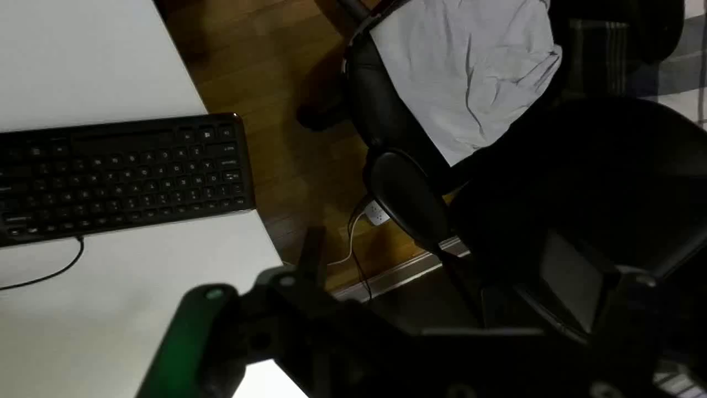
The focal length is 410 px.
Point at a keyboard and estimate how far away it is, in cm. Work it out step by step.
Location: (101, 177)
Edge pixels: (114, 123), (127, 227)
Apparent size = sqrt((127 - 114)^2 + (227 - 123)^2) = 105 px
Real size: about 13.5 cm
Distance = focal length * real size / apparent size = 410 * 13.5 / 105 = 52.7 cm
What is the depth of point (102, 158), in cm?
49.3
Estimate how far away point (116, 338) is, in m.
0.61
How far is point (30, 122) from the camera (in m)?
0.47
